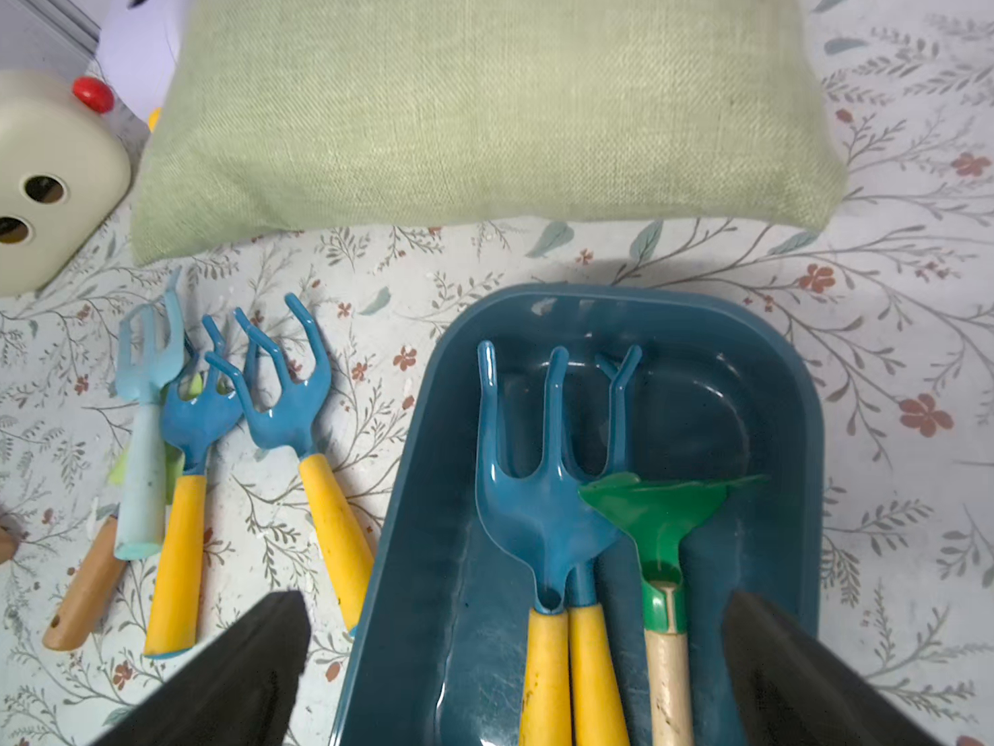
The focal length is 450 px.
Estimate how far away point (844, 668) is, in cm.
7.1
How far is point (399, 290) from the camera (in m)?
0.325
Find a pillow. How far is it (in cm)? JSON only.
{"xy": [378, 94], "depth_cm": 21.9}
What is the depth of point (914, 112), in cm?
24.7
